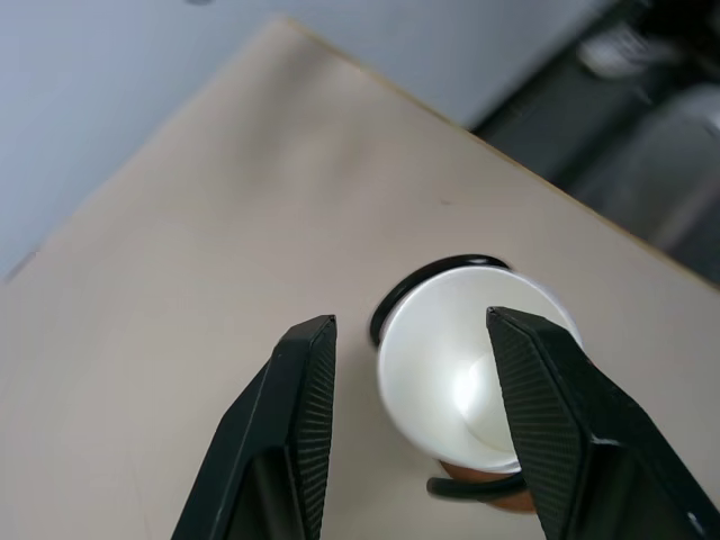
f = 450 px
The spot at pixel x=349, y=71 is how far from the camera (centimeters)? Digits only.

42.0

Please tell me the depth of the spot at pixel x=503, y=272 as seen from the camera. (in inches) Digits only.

7.5

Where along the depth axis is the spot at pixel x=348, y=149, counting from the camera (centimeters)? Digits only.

38.7

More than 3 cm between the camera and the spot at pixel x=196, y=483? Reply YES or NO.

YES.

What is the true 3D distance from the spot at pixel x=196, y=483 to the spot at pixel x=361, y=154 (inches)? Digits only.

13.5

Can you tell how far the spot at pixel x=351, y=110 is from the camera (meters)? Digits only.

0.401

